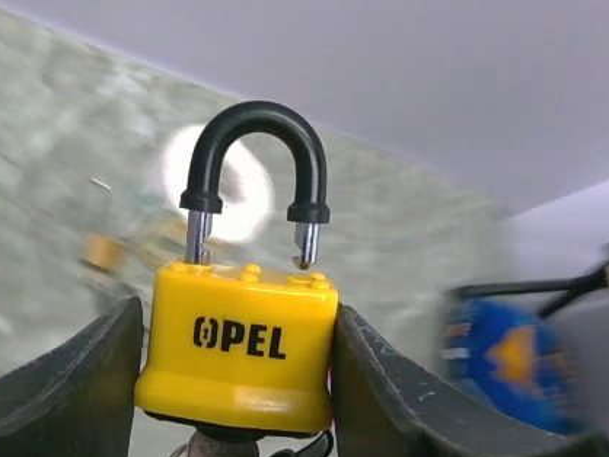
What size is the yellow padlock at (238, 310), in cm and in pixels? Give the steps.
Real span ≈ 7.9 cm
Edge pixels: (231, 439), (252, 102)
Apparent span = √((252 − 231)² + (439 − 102)²) = 338 px
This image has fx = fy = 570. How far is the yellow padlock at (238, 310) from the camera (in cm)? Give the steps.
Depth = focal length × real span / apparent span = 570 × 7.9 / 338 = 13.3 cm
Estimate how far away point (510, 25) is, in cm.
55.7
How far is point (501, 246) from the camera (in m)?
0.942
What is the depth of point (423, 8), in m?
0.528
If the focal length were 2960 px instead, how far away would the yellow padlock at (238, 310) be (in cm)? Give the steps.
Depth = focal length × real span / apparent span = 2960 × 7.9 / 338 = 69.2 cm
